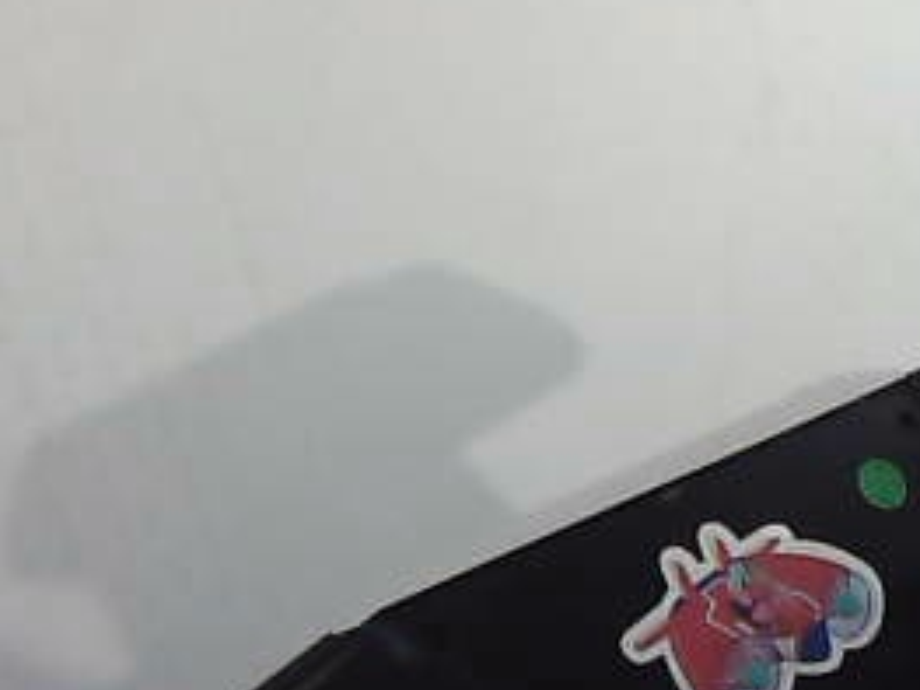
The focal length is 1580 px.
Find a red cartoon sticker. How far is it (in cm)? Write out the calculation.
Position in the image: (760, 614)
Edge pixels: (667, 583), (839, 661)
Apparent size = √((839 - 667)² + (661 - 583)²) = 189 px
Real size ≈ 3.4 cm
Depth = focal length × real size / apparent size = 1580 × 3.4 / 189 = 28.4 cm
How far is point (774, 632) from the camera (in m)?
0.278
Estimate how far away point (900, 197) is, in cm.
37.4
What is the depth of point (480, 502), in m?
0.301
